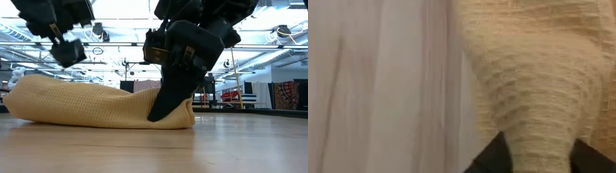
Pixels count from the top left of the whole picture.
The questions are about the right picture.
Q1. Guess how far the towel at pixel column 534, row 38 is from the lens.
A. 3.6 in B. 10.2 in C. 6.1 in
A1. A. 3.6 in

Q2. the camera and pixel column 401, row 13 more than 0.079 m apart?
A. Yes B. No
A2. A. Yes

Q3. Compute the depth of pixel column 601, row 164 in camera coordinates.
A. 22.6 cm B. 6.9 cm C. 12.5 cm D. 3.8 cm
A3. B. 6.9 cm

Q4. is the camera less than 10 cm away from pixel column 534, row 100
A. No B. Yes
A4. B. Yes

